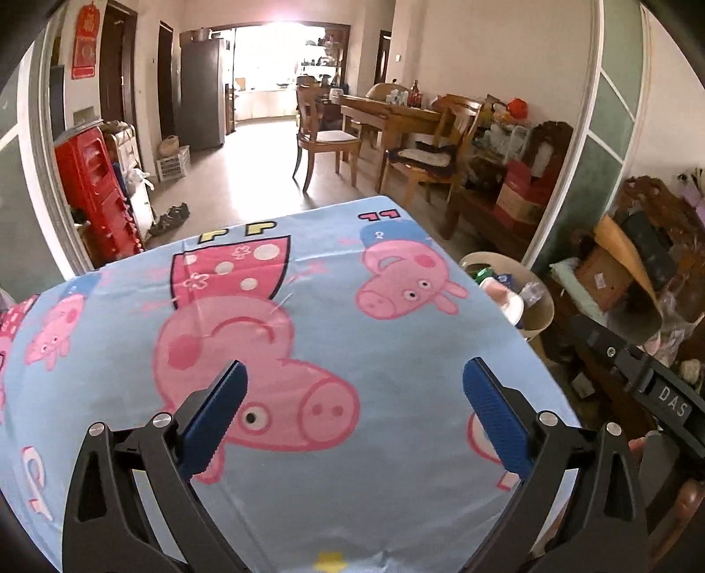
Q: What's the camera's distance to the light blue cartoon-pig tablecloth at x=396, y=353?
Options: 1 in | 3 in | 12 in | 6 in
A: 12 in
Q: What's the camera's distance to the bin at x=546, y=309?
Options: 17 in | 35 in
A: 17 in
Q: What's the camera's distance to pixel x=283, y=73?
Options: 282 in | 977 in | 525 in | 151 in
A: 151 in
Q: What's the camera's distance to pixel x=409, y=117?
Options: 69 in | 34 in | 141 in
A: 69 in
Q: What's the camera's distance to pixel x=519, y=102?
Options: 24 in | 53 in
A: 53 in
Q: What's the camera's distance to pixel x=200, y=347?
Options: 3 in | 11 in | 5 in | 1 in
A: 11 in
